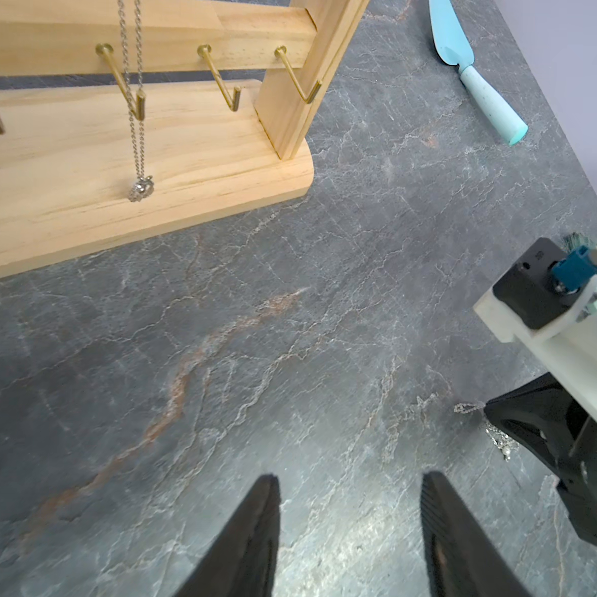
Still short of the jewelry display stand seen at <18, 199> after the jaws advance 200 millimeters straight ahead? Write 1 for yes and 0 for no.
0
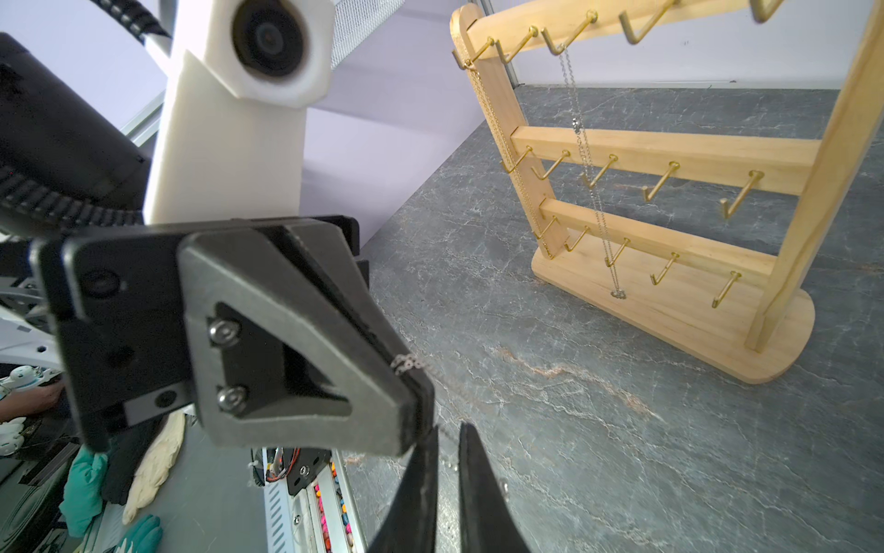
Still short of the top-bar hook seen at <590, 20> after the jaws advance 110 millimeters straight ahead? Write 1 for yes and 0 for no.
1
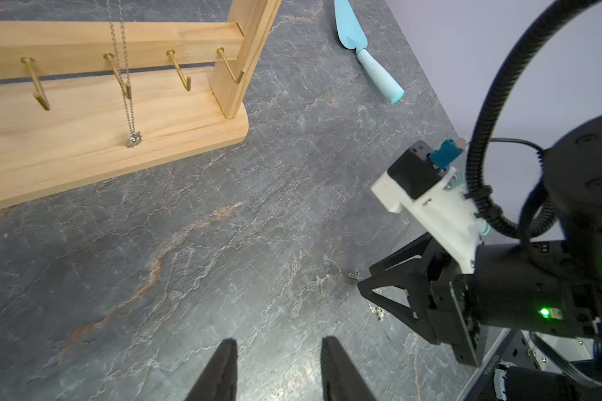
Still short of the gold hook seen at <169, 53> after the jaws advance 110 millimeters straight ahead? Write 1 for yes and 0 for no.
1
